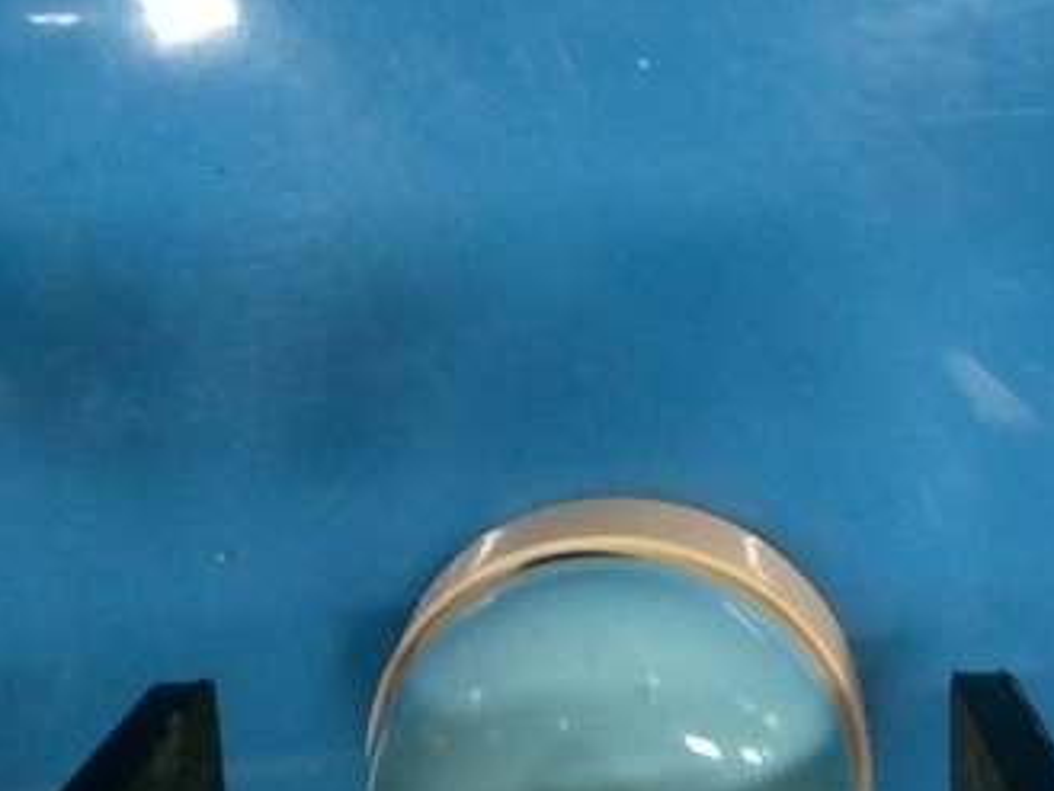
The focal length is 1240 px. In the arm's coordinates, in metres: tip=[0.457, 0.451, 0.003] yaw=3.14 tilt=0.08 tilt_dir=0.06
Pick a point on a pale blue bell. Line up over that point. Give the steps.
Pale blue bell: at (613, 757)
Going straight down, the gripper lands at: (585, 699)
Gap right in the image ≈ 0.007 m
Gap up in the image ≈ 0.008 m (as if seen from straight overhead; perspective puts the point's pixel below the landing spot)
Image right, in the arm's axes = (cos(yaw), sin(yaw)) = (cos(3.14), sin(3.14)) = (-1.000, 0.002)
Image up, in the arm's axes = (-sin(yaw), cos(yaw)) = (-0.002, -1.000)
Move = gap right × image right + gap up × image up = 0.007 × (-1.000, 0.002) + 0.008 × (-0.002, -1.000) = (-0.007, -0.008) m
Target = tip + move = (0.457, 0.451) + (-0.007, -0.008) = (0.450, 0.443) m
Length of the move = √((-0.007)² + (-0.008)²) = 0.011 m
Lined up before the move (within 0.02 m)? 0.011 < 0.02, so yes
